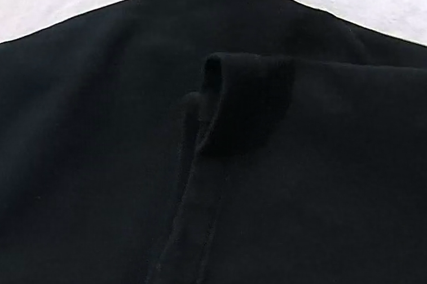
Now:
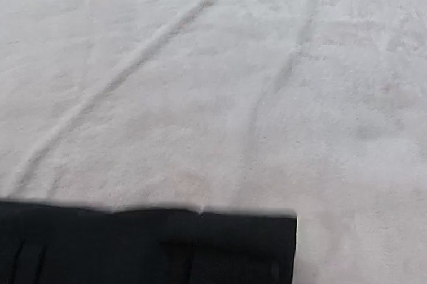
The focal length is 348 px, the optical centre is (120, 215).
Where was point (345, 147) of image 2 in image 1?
out of view
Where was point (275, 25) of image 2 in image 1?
out of view
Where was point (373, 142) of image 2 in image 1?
out of view
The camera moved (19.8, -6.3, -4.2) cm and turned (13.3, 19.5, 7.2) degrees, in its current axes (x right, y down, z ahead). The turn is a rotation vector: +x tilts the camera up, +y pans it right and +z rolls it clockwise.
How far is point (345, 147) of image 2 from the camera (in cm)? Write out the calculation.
Match in image 1: out of view, so can't triangulate
Estimated depth ≈ 18.6 cm
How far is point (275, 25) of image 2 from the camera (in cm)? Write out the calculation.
Match in image 1: out of view, so can't triangulate
Estimated depth ≈ 23.6 cm
